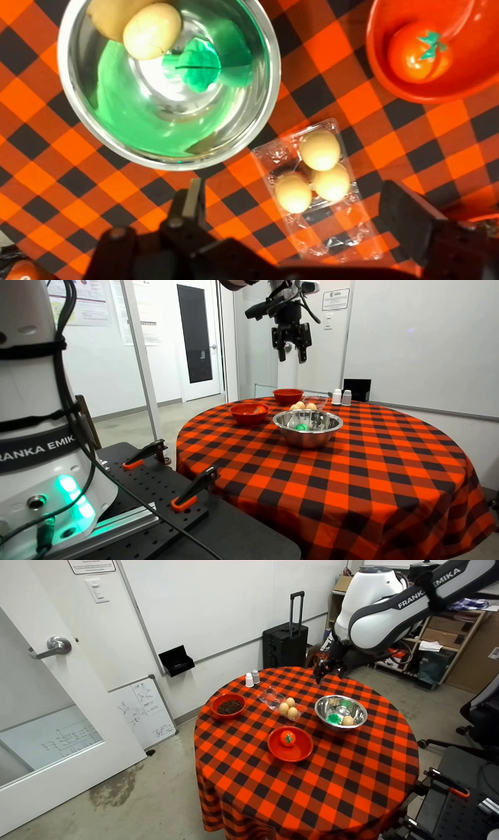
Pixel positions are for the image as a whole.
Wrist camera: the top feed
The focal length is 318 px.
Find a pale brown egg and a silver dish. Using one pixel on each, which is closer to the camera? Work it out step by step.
Pale brown egg: at (153, 30), depth ≈ 30.2 cm
Silver dish: at (161, 162), depth ≈ 33.7 cm
Comparison: 30.2 < 33.7
Answer: pale brown egg
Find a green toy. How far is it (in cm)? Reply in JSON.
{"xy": [199, 65], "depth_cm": 31.4}
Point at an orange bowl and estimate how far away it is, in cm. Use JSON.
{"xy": [484, 55], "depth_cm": 32.7}
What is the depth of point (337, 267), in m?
0.097
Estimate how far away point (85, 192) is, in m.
0.451
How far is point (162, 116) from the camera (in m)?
0.363
